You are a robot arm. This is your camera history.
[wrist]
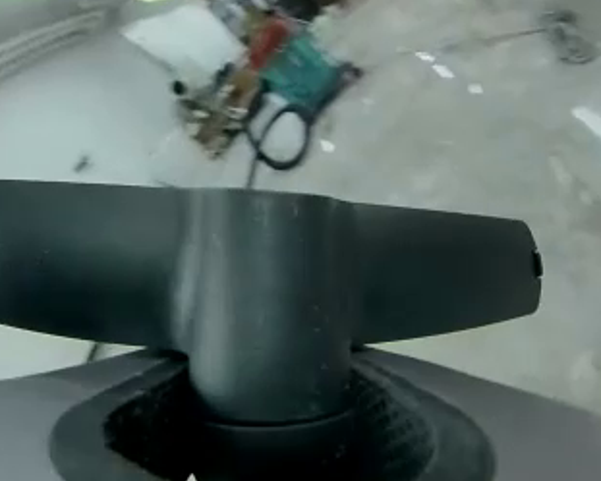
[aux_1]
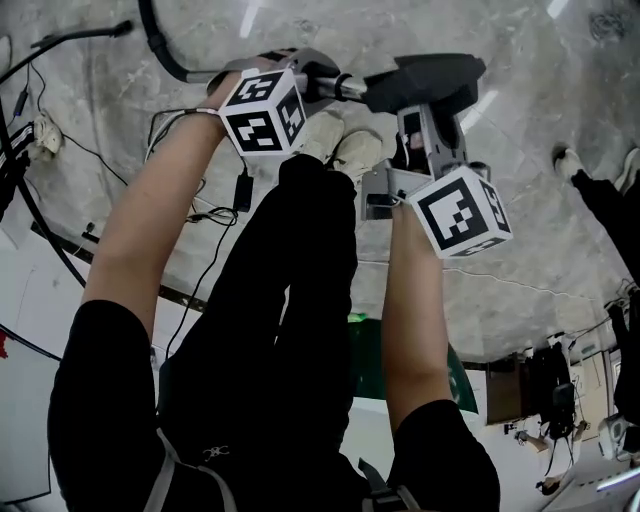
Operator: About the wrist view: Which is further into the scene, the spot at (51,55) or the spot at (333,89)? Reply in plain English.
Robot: That's the spot at (51,55).
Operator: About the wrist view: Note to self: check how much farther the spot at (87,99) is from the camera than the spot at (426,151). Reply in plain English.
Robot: 205.8 cm.
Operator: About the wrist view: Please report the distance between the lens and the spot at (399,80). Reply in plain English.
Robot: I'd estimate 87.2 cm.
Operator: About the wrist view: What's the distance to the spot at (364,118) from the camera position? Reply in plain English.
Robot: It's about 91.6 cm away.
